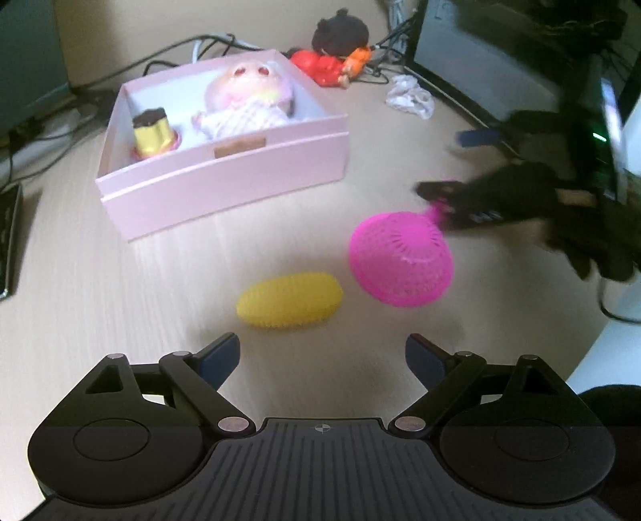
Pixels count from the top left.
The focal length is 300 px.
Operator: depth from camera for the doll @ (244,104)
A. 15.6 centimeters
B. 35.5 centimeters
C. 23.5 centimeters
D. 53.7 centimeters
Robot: C. 23.5 centimeters
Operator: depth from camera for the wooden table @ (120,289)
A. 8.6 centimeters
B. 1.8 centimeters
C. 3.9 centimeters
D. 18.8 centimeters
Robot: D. 18.8 centimeters
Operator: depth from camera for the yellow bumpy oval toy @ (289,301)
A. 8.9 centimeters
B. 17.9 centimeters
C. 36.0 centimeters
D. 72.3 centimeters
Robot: B. 17.9 centimeters
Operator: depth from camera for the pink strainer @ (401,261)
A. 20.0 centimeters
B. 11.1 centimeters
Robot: A. 20.0 centimeters
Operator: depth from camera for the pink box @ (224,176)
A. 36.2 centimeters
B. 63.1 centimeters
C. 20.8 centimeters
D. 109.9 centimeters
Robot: C. 20.8 centimeters
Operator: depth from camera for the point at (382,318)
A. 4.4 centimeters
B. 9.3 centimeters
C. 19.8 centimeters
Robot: C. 19.8 centimeters
